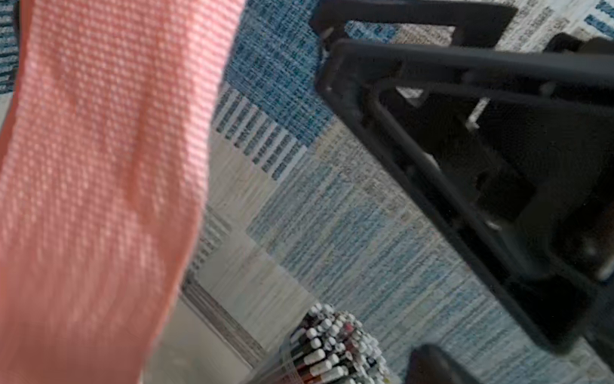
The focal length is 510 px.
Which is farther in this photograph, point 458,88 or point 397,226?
point 397,226

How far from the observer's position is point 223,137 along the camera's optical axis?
2.161 ft

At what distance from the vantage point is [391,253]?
0.651m

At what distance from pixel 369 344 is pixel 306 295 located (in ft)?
0.575

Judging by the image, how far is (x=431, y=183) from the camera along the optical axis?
0.148 m

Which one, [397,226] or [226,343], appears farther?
[226,343]

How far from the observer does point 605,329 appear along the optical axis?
0.488 feet

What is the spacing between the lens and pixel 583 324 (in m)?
0.145

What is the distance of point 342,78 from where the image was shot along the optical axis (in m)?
0.138

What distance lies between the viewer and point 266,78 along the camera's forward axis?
24.34 inches

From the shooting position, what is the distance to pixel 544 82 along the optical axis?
5.35 inches

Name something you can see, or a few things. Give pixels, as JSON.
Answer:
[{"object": "strap", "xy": [89, 195]}]

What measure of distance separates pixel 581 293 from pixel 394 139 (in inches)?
2.01

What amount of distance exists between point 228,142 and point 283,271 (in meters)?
0.170

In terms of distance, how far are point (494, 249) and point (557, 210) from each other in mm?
19

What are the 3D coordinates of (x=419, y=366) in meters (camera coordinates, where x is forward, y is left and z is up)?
(0.113, -0.019, -0.029)

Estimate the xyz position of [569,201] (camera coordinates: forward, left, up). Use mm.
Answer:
(149, -61, 0)
